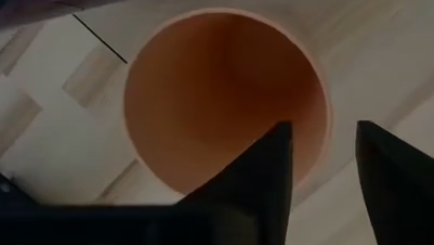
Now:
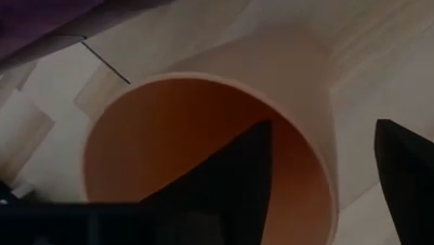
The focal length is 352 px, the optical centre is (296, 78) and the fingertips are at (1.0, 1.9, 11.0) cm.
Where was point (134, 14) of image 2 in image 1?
out of view
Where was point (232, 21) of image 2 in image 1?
[227, 4]
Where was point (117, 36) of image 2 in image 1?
[115, 17]
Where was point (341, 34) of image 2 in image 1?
[321, 17]
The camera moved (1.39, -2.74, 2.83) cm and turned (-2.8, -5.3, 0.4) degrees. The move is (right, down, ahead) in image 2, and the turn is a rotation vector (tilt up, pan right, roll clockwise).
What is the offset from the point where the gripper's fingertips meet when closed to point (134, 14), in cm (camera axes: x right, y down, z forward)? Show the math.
In image 1: out of view, so can't triangulate
Depth by eye ≈ 16.7 cm
Right of the camera = (x - centre x) * depth / focal length = (134 - 296) * 16.7 / 352 = -7.7 cm
Down from the camera = (y - centre y) * depth / focal length = (14 - 78) * 16.7 / 352 = -3.0 cm
Offset = (right, down, depth) - fingertips = (-7.7, -3.0, 16.7) - (1.0, 1.9, 11.0) = (-8.7, -4.9, 5.7) cm
Between the fingers? no
